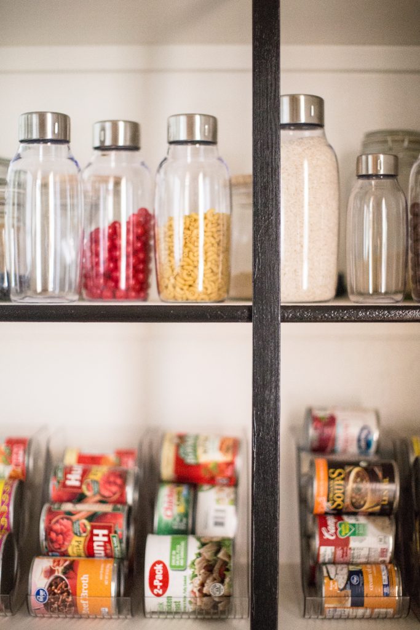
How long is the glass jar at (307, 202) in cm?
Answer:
Probably 24.2 cm.
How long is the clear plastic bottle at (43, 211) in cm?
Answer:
Probably 22.5 cm.
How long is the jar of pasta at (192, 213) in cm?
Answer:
Probably 22.1 cm.
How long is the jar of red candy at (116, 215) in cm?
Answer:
Probably 21.6 cm.
